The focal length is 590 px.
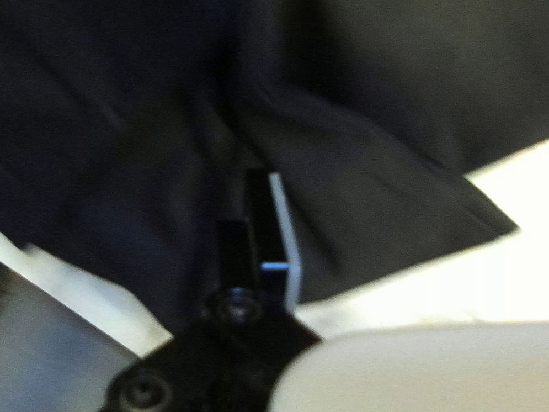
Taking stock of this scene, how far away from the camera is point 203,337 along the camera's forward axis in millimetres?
102

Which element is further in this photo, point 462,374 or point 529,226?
point 529,226

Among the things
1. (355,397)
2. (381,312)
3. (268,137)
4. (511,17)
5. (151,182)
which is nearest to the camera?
(355,397)

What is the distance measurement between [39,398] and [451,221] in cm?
21.9

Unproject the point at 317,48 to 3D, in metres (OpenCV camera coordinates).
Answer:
(0.012, -0.046, 0.177)

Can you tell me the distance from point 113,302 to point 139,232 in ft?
0.24

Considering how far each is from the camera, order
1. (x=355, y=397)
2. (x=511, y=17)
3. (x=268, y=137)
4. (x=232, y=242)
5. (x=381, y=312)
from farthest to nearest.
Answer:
1. (x=381, y=312)
2. (x=268, y=137)
3. (x=511, y=17)
4. (x=232, y=242)
5. (x=355, y=397)

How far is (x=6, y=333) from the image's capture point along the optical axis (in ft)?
0.98

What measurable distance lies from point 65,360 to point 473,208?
8.73 inches

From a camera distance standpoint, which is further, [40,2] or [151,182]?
[151,182]

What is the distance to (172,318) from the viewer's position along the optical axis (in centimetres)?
24.9

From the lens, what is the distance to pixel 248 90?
18.5 centimetres

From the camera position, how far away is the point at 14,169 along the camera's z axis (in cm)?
23.0

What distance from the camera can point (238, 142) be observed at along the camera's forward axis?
204mm

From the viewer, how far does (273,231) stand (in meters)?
0.12

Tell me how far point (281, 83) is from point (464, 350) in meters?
0.12

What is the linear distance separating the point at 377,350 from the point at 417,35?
0.393 ft

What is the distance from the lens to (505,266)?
0.780 ft

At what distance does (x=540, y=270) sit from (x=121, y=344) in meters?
0.21

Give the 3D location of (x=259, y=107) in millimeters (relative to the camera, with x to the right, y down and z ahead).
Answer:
(-5, -31, 190)

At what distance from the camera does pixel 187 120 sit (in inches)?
7.79

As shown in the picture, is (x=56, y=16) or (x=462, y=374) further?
(x=56, y=16)

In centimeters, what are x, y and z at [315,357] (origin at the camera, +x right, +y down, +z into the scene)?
(0.5, 1.9, 7.7)
